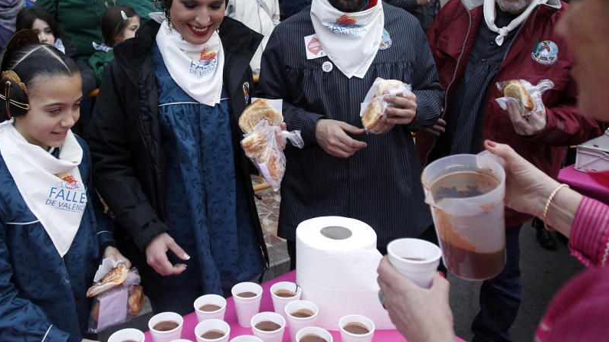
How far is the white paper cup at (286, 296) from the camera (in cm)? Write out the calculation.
Opposite edges: (283, 281), (283, 314)
True span ≈ 11.8 cm
Span in pixels = 314 - 281 = 33 px
Focal length ≈ 520 px
Distance = focal length · true span / span in pixels = 520 · 11.8 / 33 = 185.9 cm
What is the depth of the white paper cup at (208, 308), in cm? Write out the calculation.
Opposite edges: (193, 306), (226, 306)
True span ≈ 11.1 cm
Span in pixels = 226 - 193 = 33 px
Distance = focal length · true span / span in pixels = 520 · 11.1 / 33 = 174.9 cm
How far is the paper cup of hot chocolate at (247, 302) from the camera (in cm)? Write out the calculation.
Opposite edges: (247, 281), (247, 328)
True span ≈ 15.8 cm
Span in pixels = 328 - 281 = 47 px
Distance = focal length · true span / span in pixels = 520 · 15.8 / 47 = 174.8 cm
